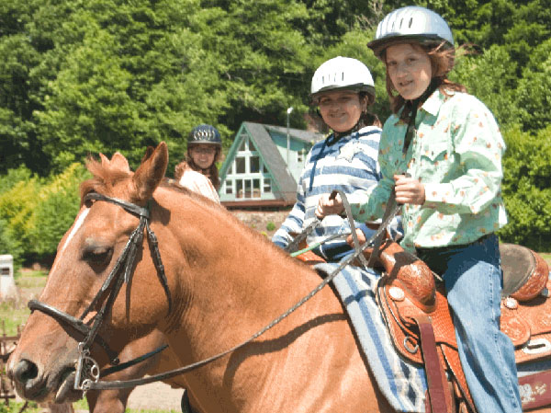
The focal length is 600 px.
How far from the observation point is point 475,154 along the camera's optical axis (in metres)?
2.80

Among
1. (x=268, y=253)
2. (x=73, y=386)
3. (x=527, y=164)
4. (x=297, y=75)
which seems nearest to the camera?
(x=73, y=386)

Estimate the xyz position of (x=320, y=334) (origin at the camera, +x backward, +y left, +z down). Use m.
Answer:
(-2.88, -0.22, 0.61)

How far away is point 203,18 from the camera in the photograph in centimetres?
5066

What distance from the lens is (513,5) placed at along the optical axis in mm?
54188

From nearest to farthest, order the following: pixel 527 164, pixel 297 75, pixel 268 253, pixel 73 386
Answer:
pixel 73 386
pixel 268 253
pixel 527 164
pixel 297 75

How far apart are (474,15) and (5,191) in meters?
43.2

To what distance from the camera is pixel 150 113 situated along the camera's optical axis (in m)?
40.6

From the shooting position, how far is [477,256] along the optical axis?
9.87 feet

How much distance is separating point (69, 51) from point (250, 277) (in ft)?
153

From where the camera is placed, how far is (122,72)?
39.6 metres

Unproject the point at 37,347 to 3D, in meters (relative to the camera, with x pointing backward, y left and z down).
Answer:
(-2.46, 0.97, 0.57)

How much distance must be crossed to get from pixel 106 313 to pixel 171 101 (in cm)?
4064

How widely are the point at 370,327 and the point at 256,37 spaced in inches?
2147

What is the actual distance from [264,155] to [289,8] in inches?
657

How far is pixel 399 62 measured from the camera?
3.13m

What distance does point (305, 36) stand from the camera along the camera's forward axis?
61.3m

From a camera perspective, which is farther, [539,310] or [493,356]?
[539,310]

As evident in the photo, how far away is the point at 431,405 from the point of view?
275cm

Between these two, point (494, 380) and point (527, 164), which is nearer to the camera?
point (494, 380)

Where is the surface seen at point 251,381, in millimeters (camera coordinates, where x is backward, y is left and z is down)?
(-2801, 113, 808)

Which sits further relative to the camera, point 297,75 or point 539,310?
point 297,75

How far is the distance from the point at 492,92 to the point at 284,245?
4057cm
